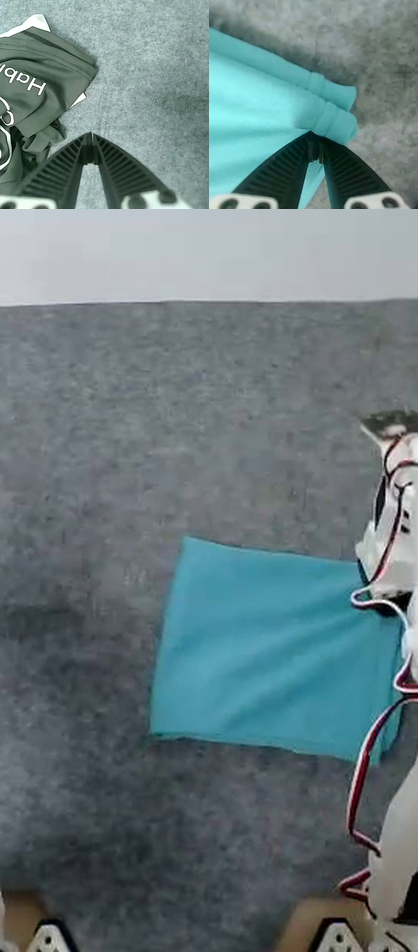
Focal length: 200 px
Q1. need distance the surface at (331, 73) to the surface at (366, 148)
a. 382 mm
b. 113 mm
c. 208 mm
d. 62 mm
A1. d.

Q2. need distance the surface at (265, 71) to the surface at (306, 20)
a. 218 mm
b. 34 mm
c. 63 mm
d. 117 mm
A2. b.

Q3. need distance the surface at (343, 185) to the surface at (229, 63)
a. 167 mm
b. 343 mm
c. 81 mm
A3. c.

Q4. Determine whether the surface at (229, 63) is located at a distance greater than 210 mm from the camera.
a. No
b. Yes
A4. a.

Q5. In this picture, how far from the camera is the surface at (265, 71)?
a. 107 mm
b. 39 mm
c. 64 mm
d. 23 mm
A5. a.

